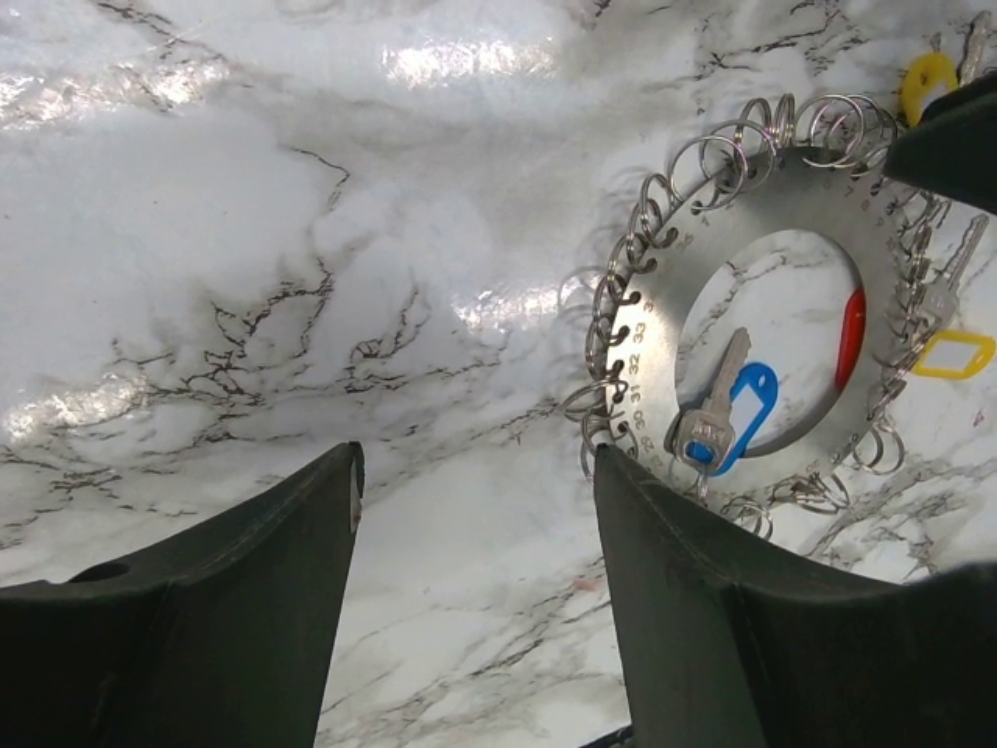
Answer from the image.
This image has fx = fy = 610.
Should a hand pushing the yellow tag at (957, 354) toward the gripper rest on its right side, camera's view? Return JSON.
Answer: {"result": "yes"}
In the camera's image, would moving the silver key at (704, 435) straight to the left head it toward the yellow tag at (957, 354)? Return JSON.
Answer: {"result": "no"}
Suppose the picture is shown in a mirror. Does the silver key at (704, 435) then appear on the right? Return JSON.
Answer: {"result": "no"}
